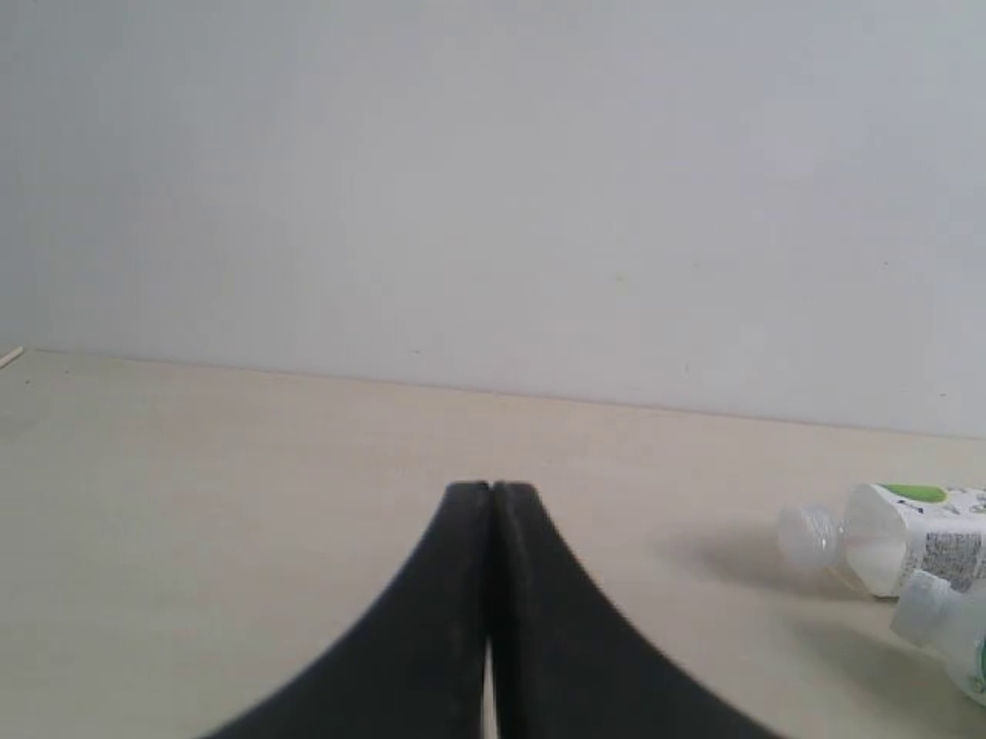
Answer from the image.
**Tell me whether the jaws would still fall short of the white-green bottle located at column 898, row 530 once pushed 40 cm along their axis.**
No.

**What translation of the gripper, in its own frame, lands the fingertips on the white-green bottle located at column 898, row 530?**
It's 25.1 cm right, 20.7 cm down and 30.1 cm forward.

